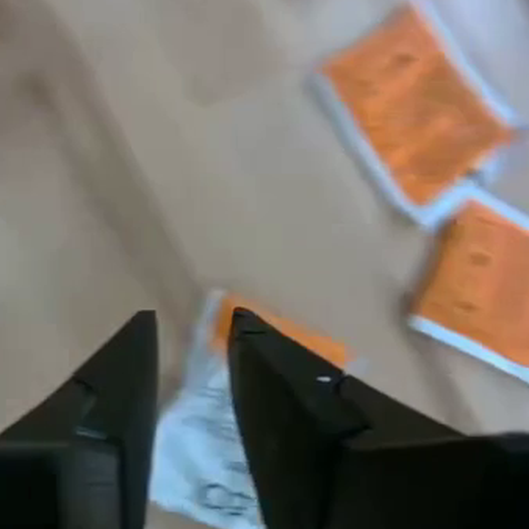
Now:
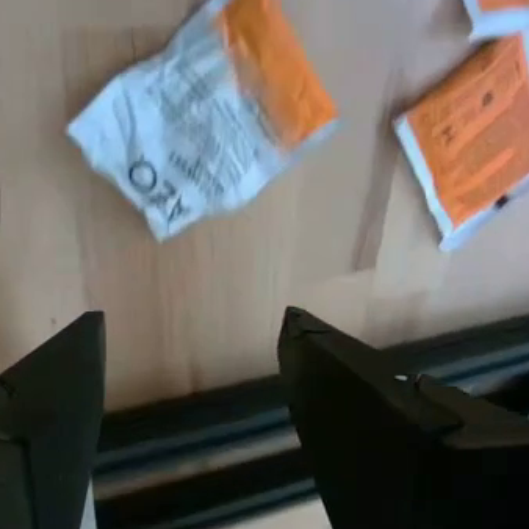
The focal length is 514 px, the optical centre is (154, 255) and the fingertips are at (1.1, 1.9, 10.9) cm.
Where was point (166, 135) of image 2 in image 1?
[218, 448]
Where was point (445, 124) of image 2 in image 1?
[458, 301]
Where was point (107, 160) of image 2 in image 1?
[175, 497]
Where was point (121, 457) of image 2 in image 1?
out of view
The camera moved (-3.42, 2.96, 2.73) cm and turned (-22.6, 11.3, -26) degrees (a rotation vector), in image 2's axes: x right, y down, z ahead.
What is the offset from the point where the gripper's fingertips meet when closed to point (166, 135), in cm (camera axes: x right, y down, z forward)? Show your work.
Same point in image 1: (218, 448)
Lens distortion: small
With the camera's turn undone = (218, 448) rotated by (22.6, -11.3, 26) degrees = (76, 229)
Shift in y = 229 - 135 = 94 px
Pixels from centre = 229 - 255 = -26 px
Depth = (focal length * move down - pixels from centre * move ahead) / shift = (514 * 2.96 - (-26) * 2.73) / 94 = (1521.44 - (-70.98)) / 94 = 1592.42 / 94 = 16.9 cm
Right of the camera = (x - centre x) * depth / focal length = (166 - 154) * 16.9 / 514 = 0.4 cm
Down from the camera = (y - centre y) * depth / focal length = (135 - 255) * 16.9 / 514 = -3.9 cm
From the fingertips = (right, down, depth) - fingertips = (0.4, -3.9, 16.9) - (1.1, 1.9, 10.9) = (-0.7, -5.8, 6.0) cm
Between the fingers? no
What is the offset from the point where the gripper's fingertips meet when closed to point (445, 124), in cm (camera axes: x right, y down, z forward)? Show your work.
Same point in image 1: (458, 301)
Lens distortion: small
With the camera's turn undone = (458, 301) rotated by (22.6, -11.3, 26) degrees = (333, 204)
Shift in x = 333 - 445 = -112 px
Pixels from centre = 333 - 154 = 179 px
Depth = (focal length * move right - pixels from centre * move ahead) / shift = (514 * (-3.42) - 179 * 2.73) / (-112) = (-1757.88 - 488.67) / (-112) = -2246.55 / (-112) = 20.1 cm
Right of the camera = (x - centre x) * depth / focal length = (445 - 154) * 20.1 / 514 = 11.4 cm
Down from the camera = (y - centre y) * depth / focal length = (124 - 255) * 20.1 / 514 = -5.1 cm
From the fingertips = (right, down, depth) - fingertips = (11.4, -5.1, 20.1) - (1.1, 1.9, 10.9) = (10.3, -7.0, 9.2) cm
Between the fingers? no
